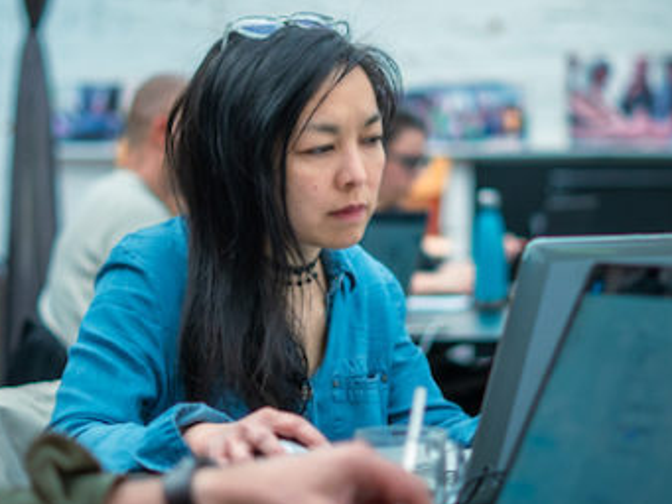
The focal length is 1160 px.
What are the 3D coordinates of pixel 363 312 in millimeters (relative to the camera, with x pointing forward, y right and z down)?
(1701, 41, 88)

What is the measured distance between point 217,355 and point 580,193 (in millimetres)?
4460

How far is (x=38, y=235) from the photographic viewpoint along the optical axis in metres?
4.30

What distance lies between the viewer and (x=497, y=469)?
3.87ft

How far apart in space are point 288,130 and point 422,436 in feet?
1.99

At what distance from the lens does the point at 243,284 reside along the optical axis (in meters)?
1.59

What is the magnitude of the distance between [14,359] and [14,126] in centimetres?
216

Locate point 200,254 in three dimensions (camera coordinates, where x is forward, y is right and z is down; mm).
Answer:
(1609, -188, 4)

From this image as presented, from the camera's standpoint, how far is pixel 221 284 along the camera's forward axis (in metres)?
1.57

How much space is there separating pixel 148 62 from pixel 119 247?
4706 millimetres

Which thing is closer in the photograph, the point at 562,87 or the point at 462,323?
the point at 462,323

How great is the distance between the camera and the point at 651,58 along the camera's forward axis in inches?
236

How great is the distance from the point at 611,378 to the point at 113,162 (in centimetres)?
546

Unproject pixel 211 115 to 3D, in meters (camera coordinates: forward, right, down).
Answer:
(1.64, -0.18, -0.19)

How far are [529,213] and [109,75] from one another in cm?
231

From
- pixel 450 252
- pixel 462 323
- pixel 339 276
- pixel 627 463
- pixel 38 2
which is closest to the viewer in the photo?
pixel 627 463

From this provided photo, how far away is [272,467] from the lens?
897 mm

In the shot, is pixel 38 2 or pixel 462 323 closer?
pixel 462 323

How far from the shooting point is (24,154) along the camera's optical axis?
14.2 ft

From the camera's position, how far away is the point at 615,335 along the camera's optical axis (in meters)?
0.95

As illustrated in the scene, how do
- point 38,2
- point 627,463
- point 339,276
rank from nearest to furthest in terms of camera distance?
1. point 627,463
2. point 339,276
3. point 38,2

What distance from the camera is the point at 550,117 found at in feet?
19.9

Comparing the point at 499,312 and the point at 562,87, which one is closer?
the point at 499,312
